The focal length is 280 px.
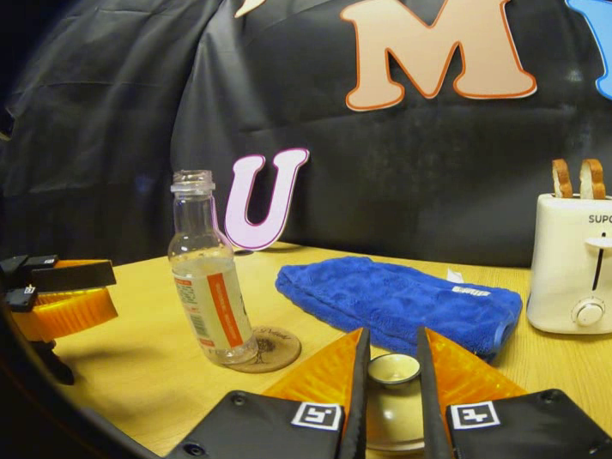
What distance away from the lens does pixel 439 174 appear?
471 millimetres

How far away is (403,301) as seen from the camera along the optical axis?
313mm

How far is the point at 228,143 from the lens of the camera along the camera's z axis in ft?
2.829

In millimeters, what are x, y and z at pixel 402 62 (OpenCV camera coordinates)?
(166, -381, 432)

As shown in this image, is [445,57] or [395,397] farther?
[445,57]

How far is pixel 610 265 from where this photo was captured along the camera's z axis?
133mm

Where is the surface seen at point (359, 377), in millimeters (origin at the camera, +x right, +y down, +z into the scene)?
(15, 65, 91)

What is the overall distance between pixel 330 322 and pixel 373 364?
21.7 cm

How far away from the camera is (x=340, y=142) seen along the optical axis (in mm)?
593

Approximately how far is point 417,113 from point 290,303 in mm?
450

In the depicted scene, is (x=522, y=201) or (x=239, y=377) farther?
(x=522, y=201)

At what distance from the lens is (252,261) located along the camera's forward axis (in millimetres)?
670

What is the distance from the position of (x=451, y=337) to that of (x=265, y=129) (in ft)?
2.383

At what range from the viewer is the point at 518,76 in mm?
304

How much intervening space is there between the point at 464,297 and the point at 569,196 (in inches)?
7.81

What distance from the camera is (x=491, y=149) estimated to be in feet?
1.278

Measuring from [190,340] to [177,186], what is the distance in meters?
0.211

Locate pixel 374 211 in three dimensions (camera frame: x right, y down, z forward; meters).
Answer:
(0.151, -0.045, 0.594)

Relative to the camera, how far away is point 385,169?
0.543 metres

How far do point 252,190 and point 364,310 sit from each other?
0.611m

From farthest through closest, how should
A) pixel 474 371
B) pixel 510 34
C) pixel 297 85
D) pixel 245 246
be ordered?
pixel 245 246
pixel 297 85
pixel 510 34
pixel 474 371

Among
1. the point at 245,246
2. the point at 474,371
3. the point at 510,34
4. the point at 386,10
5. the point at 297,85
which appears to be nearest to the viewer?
the point at 474,371
